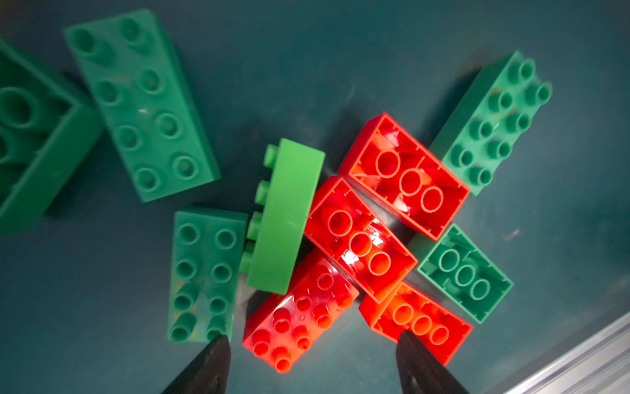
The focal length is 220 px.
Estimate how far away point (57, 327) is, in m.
0.118
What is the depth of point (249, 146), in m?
0.116
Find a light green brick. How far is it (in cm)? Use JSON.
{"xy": [284, 218], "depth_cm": 9.7}
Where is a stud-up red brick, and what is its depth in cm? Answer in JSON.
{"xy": [300, 314], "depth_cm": 11.9}
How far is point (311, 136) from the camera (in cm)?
12.0
